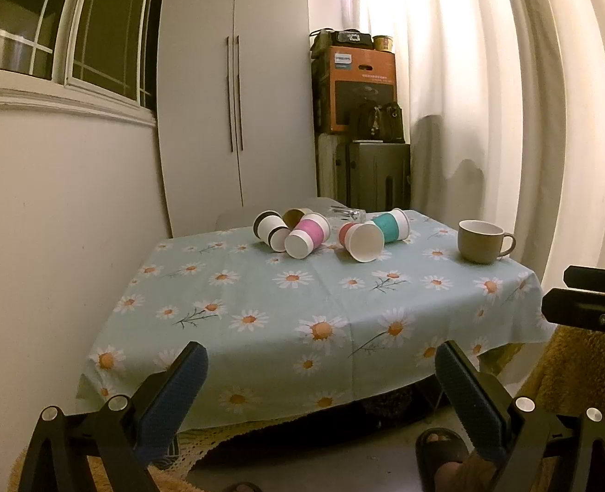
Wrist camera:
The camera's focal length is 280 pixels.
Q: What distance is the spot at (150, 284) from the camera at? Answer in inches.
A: 19.9 inches
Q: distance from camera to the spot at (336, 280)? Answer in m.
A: 0.473 meters
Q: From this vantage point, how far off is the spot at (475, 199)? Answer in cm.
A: 112.3 centimeters
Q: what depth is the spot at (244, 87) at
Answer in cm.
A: 157.1 centimeters
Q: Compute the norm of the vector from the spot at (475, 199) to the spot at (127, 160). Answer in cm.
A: 164.6 centimeters
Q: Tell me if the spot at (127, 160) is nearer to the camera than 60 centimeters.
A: no
